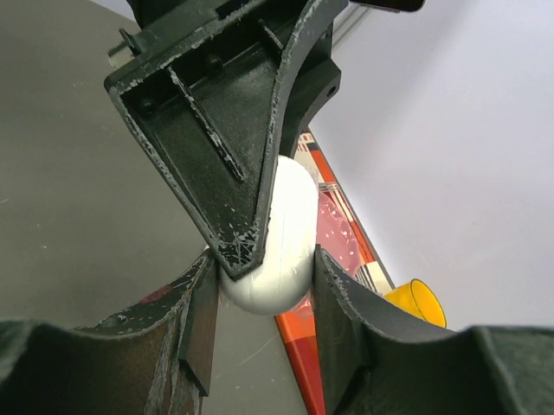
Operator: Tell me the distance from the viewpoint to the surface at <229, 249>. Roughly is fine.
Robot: 12cm
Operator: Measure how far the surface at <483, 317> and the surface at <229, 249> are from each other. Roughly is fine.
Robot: 65cm
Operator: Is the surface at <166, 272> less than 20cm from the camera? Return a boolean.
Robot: false
